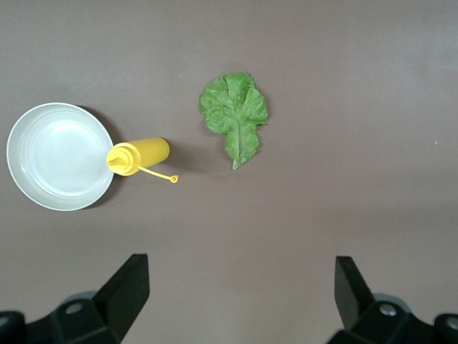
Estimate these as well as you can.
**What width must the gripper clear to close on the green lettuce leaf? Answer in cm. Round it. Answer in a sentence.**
My estimate is 11 centimeters.

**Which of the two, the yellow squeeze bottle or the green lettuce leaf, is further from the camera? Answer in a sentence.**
My answer is the green lettuce leaf.

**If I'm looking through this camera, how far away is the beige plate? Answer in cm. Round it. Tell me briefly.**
About 59 centimeters.

